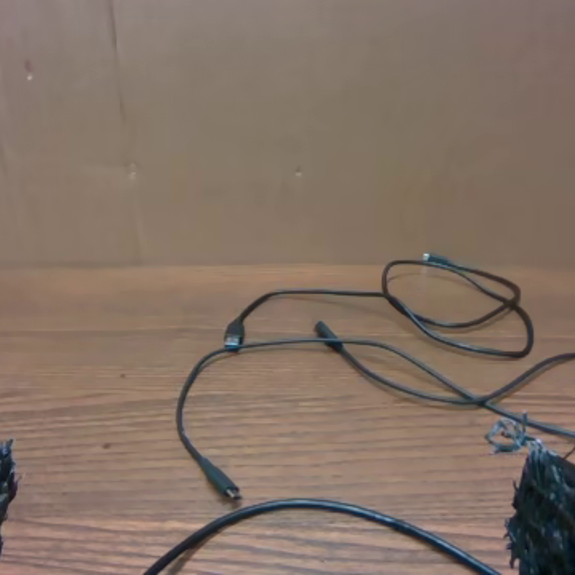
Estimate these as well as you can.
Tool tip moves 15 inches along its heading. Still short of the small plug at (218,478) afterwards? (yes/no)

no

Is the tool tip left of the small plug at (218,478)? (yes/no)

no

